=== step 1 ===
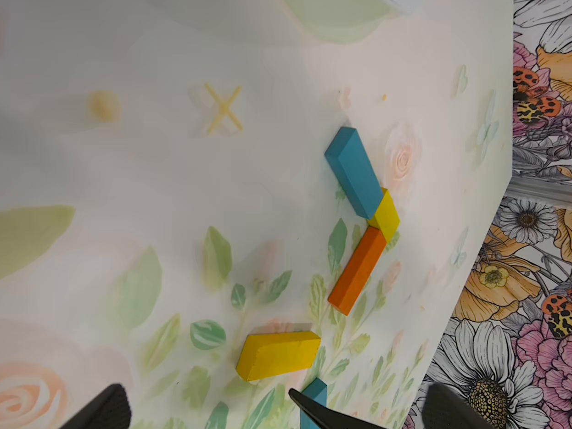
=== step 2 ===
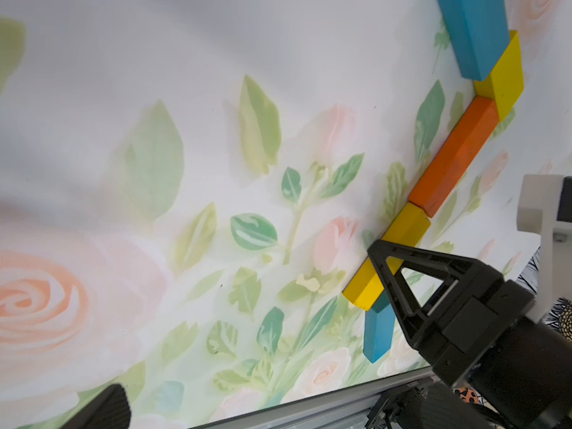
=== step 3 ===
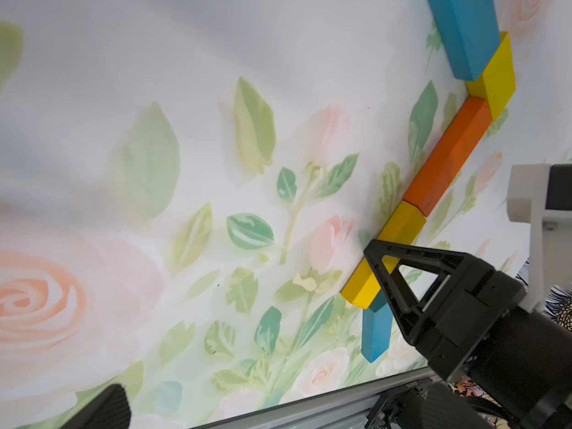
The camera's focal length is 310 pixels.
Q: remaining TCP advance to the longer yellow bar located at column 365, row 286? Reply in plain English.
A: Counting only the direction the gripper points, the longer yellow bar located at column 365, row 286 is ahead of the jaw tips by 0.137 m.
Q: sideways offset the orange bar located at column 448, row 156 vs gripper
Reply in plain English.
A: Measured left/right from the fingertips, the orange bar located at column 448, row 156 sits 0.125 m right.
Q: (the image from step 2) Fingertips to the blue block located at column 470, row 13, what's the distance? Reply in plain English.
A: The blue block located at column 470, row 13 lies roughly 0.206 m from the fingertips.
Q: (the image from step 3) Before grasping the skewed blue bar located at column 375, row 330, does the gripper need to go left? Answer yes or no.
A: no
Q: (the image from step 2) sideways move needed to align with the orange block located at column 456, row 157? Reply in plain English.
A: The lateral offset of the orange block located at column 456, row 157 from the gripper fingertips is 0.130 m right.
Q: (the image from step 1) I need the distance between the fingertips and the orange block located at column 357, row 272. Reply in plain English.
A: The distance from the fingertips to the orange block located at column 357, row 272 is 0.231 m.
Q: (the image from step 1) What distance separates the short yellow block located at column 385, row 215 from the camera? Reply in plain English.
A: Looking through the camera, the short yellow block located at column 385, row 215 is about 0.321 m away.
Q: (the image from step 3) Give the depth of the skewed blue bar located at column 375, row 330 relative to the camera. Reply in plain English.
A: The camera sees the skewed blue bar located at column 375, row 330 at a depth of 0.299 m.
